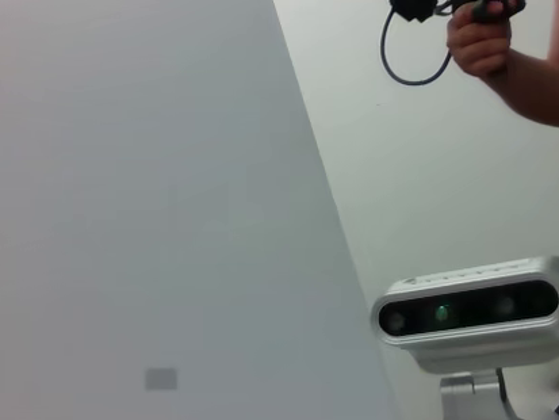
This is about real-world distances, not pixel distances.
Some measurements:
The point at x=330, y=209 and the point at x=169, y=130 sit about 17.5 cm from each other.
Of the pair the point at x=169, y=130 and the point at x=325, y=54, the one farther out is the point at x=325, y=54.
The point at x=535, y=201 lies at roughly 202.8 cm from the camera.
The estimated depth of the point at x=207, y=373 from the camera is 76.0 cm.
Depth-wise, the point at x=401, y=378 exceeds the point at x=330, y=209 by 106.4 cm.
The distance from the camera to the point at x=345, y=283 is 77.8 cm.
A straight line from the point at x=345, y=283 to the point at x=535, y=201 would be 137.0 cm long.
